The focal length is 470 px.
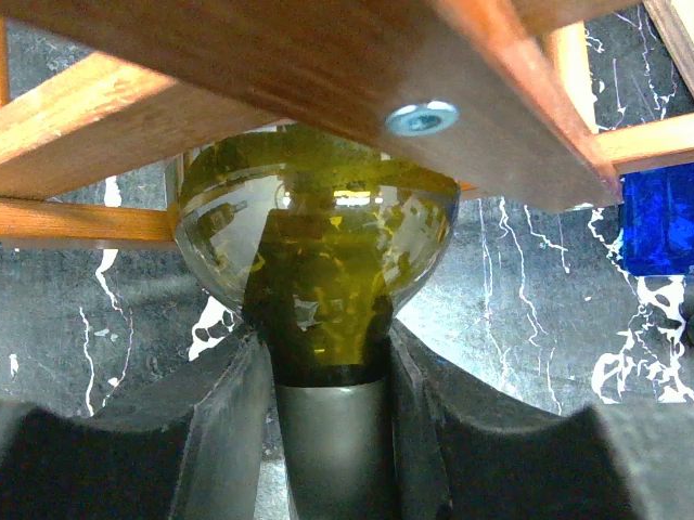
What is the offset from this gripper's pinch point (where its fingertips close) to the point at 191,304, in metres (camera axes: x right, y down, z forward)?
(-0.057, -0.001, 0.041)

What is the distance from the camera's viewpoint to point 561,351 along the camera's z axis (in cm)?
22.5

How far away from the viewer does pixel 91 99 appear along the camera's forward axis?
0.066 metres

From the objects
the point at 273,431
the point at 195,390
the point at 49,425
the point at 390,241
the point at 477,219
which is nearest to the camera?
the point at 49,425

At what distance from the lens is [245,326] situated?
4.87 inches

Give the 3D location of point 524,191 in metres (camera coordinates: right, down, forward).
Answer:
(0.041, -0.016, 0.111)

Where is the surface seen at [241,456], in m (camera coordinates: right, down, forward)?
(-0.022, 0.041, 0.095)

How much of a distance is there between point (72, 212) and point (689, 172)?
9.35 inches

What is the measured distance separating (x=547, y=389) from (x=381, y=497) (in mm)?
140

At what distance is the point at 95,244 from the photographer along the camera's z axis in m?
0.117

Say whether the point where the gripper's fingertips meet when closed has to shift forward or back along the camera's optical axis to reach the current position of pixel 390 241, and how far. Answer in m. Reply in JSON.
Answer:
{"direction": "back", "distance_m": 0.044}

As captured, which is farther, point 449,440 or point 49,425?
point 449,440

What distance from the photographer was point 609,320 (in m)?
0.232

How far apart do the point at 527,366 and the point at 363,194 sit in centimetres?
16.0

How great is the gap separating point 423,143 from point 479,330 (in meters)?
0.158

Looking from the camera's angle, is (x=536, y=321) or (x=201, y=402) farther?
(x=536, y=321)

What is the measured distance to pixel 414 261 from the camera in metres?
0.112

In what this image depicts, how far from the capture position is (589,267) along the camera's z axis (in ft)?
0.761

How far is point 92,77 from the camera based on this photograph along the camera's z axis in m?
0.065

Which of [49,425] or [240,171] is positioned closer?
[49,425]

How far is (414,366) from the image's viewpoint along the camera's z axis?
0.096m

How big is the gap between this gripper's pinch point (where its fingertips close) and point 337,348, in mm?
39

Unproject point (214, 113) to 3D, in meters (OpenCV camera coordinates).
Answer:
(-0.020, -0.023, 0.072)

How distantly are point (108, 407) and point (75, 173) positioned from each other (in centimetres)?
4.3

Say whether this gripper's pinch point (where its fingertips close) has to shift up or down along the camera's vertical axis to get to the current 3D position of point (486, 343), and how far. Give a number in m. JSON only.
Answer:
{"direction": "down", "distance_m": 0.019}

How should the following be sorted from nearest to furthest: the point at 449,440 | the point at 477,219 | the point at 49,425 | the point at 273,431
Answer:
the point at 49,425 → the point at 449,440 → the point at 273,431 → the point at 477,219

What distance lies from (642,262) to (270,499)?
7.94 inches
